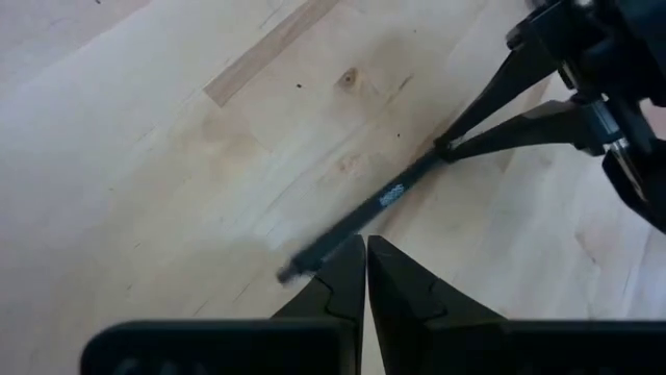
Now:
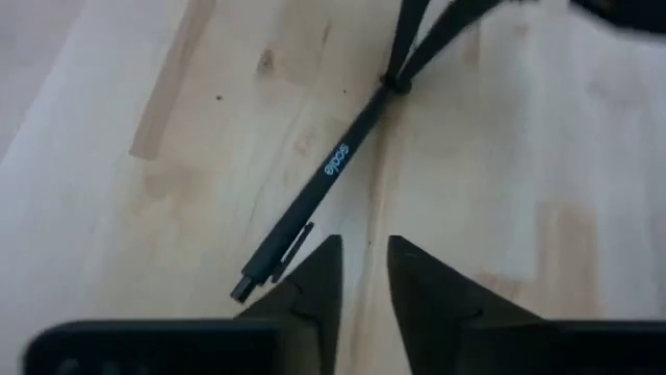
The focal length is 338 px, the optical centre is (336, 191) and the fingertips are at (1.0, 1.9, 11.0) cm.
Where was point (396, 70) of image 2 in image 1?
[449, 141]
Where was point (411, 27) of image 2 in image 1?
[476, 118]
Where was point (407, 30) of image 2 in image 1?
[472, 118]
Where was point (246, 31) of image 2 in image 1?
[345, 44]
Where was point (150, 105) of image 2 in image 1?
[240, 61]
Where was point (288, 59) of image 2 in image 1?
[367, 86]
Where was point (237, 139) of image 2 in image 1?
[297, 128]
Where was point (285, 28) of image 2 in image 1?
[376, 60]
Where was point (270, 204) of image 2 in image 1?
[297, 197]
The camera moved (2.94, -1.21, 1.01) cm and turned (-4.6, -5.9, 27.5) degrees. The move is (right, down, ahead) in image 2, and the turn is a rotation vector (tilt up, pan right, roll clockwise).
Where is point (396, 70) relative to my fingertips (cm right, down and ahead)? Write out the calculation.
Same point in image 1: (449, 141)
Lens distortion: small
Without the rotation = (449, 141) rotated by (4.6, 5.9, -27.5) degrees = (446, 53)
Parallax in x = 446 − 396 = 50 px
Pixels from centre = 446 − 336 = 110 px
Depth = (focal length × move right − pixels from centre × move ahead) ÷ parallax = (338 × 2.94 − 110 × 1.01) ÷ 50 = (993.72 − 111.1) ÷ 50 = 882.62 ÷ 50 = 17.7 cm
Right of the camera = (x − centre x) × depth ÷ focal length = (396 − 336) × 17.7 ÷ 338 = 3.1 cm
Down from the camera = (y − centre y) × depth ÷ focal length = (70 − 191) × 17.7 ÷ 338 = -6.3 cm
Offset = (right, down, depth) − fingertips = (3.1, -6.3, 17.7) − (1.0, 1.9, 11.0) = (2.1, -8.2, 6.7) cm
Would the fingertips close on that exact spot? no
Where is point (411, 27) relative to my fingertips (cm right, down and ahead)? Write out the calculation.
Same point in image 1: (476, 118)
Lens distortion: small
Without the rotation = (476, 118) rotated by (4.6, 5.9, -27.5) degrees = (461, 16)
Parallax in x = 461 − 411 = 50 px
Pixels from centre = 461 − 336 = 125 px
Depth = (focal length × move right − pixels from centre × move ahead) ÷ parallax = (338 × 2.94 − 125 × 1.01) ÷ 50 = (993.72 − 126.25) ÷ 50 = 867.47 ÷ 50 = 17.3 cm
Right of the camera = (x − centre x) × depth ÷ focal length = (411 − 336) × 17.3 ÷ 338 = 3.8 cm
Down from the camera = (y − centre y) × depth ÷ focal length = (27 − 191) × 17.3 ÷ 338 = -8.4 cm
Offset = (right, down, depth) − fingertips = (3.8, -8.4, 17.3) − (1.0, 1.9, 11.0) = (2.8, -10.3, 6.3) cm
Would the fingertips close on that exact spot? no
